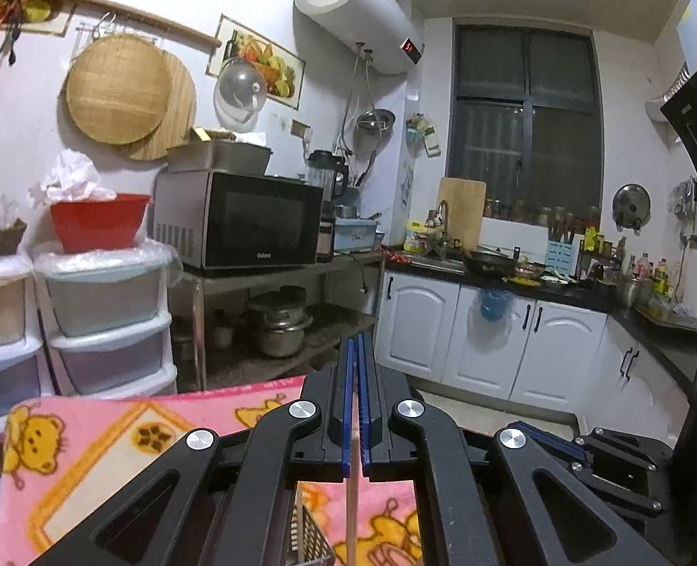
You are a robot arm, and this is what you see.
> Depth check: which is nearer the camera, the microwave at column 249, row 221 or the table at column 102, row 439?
table
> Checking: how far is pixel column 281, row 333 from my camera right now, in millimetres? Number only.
1130
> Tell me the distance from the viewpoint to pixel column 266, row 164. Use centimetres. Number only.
91.0
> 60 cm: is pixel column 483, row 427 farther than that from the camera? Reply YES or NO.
YES
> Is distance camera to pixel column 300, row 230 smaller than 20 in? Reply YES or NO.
NO
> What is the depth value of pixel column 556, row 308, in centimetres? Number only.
136.9
